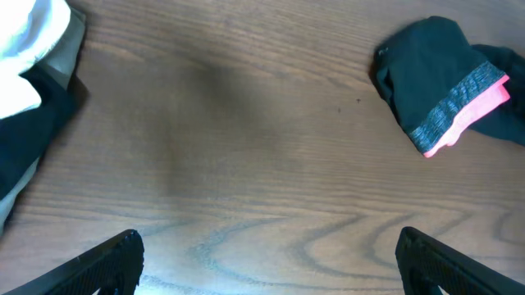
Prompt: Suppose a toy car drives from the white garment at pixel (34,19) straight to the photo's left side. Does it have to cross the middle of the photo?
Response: No

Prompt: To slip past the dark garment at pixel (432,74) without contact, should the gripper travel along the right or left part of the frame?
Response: Left

